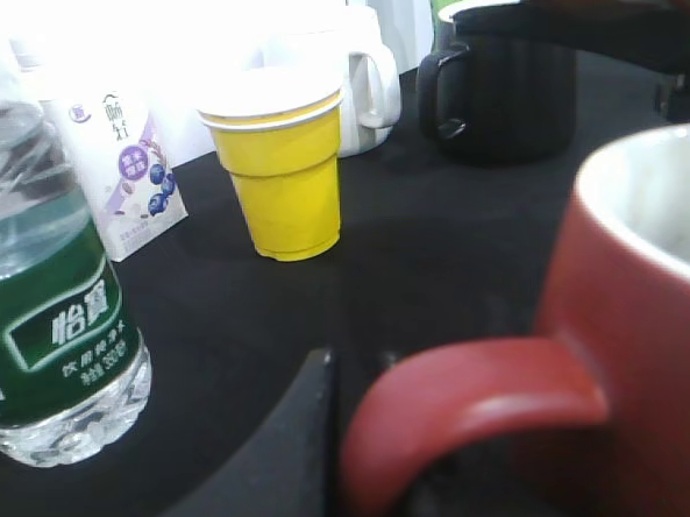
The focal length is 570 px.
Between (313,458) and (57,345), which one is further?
(57,345)

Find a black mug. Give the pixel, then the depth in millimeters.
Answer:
[505,85], 333 millimeters

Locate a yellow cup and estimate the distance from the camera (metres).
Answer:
(282, 170), 0.262 metres

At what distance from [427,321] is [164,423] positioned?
0.108m

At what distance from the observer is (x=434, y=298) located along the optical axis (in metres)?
0.250

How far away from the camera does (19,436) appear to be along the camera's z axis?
0.188 m

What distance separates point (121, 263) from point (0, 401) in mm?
139

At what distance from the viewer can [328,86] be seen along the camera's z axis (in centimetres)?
26.0

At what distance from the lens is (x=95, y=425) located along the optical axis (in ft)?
0.648

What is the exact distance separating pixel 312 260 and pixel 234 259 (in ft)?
0.139

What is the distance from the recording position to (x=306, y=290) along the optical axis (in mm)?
268

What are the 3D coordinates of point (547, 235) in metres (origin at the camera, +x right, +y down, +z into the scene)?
(0.099, -0.011, 0.282)

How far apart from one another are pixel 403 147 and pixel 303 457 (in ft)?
1.148

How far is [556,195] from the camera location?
1.036ft

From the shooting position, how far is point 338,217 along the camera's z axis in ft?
0.987

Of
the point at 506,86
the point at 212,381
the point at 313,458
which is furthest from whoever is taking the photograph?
the point at 506,86

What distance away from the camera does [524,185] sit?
330 mm

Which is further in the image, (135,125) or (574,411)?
(135,125)

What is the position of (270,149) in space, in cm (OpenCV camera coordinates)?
(-3.3, -4.9, 25.4)
